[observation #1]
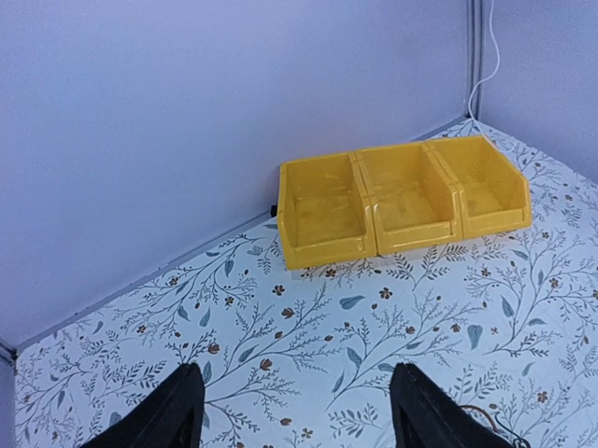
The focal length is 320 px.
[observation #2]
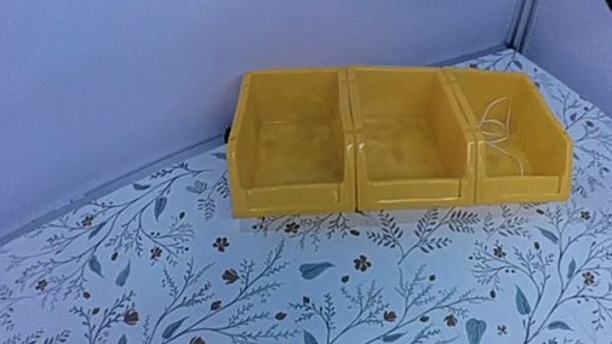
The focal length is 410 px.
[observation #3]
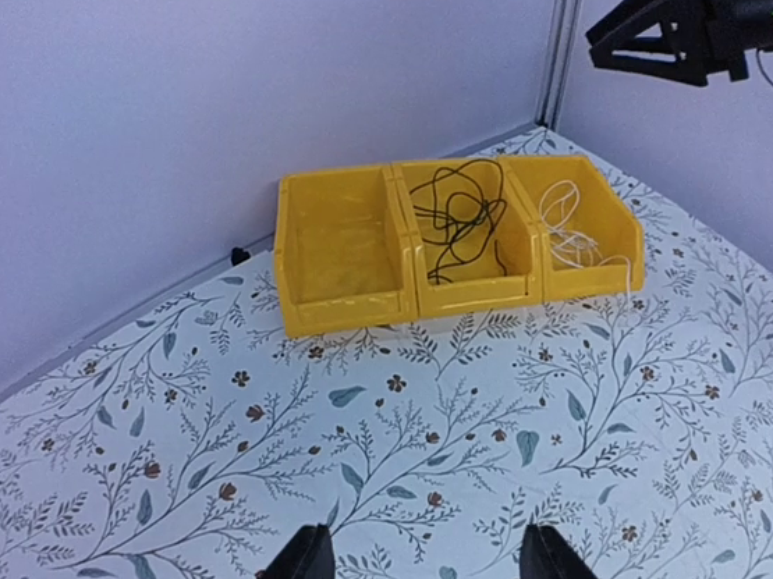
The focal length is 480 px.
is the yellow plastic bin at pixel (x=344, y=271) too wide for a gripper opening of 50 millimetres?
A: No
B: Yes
B: Yes

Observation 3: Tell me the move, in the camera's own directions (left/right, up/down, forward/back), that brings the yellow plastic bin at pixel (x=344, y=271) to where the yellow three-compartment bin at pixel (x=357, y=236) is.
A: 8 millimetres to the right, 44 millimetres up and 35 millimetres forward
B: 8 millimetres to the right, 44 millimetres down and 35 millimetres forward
A: 8 millimetres to the right, 44 millimetres up and 35 millimetres forward

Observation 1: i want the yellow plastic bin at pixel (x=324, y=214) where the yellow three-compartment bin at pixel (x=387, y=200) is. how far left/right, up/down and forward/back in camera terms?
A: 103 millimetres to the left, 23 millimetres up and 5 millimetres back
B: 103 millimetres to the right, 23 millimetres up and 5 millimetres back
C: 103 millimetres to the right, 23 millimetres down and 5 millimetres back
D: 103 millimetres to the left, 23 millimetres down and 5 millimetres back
B: 103 millimetres to the right, 23 millimetres up and 5 millimetres back

